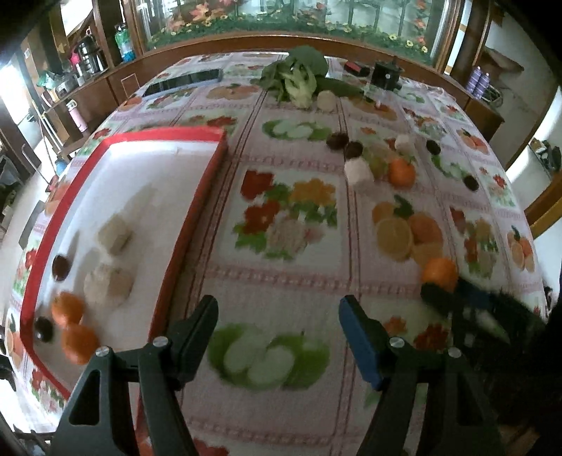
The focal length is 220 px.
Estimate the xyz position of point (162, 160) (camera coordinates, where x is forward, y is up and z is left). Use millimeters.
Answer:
(215, 96, 135)

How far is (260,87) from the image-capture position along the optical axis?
302mm

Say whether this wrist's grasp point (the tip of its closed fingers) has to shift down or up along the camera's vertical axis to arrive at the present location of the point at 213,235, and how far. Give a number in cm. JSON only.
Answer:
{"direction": "up", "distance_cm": 4.0}

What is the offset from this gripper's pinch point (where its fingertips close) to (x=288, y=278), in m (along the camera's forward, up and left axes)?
(0.030, 0.007, -0.009)

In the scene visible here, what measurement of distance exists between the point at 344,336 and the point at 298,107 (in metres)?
0.291

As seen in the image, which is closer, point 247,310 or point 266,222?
point 247,310

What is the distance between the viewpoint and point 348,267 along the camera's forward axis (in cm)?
16.5

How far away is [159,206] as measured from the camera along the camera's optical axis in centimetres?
18.6

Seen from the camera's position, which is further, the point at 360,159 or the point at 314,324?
the point at 360,159

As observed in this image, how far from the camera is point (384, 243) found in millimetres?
176

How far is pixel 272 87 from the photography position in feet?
0.902

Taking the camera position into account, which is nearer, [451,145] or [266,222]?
[266,222]

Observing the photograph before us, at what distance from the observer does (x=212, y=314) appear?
0.329 ft

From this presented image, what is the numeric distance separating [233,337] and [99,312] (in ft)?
0.421

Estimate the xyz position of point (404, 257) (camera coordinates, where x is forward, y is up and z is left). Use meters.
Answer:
(0.171, -0.014, -0.114)

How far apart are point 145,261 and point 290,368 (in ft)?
0.474

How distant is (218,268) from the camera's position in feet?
0.534

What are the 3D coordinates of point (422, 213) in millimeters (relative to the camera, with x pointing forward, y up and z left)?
(193, 30, -154)

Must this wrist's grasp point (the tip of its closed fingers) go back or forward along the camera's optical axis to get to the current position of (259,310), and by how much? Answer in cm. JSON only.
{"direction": "forward", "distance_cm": 1.9}

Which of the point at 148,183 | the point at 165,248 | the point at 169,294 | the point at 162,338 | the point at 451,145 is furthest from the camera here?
the point at 451,145

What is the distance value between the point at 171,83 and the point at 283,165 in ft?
1.144

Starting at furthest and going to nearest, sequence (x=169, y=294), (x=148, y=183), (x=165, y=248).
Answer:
(x=148, y=183) > (x=165, y=248) > (x=169, y=294)

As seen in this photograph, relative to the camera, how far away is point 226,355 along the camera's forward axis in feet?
0.440

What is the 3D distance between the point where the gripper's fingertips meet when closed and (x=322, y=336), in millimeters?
48

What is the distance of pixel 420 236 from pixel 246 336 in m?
0.184

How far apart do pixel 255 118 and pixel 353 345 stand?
10.91 inches

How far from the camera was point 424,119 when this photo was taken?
0.955 feet
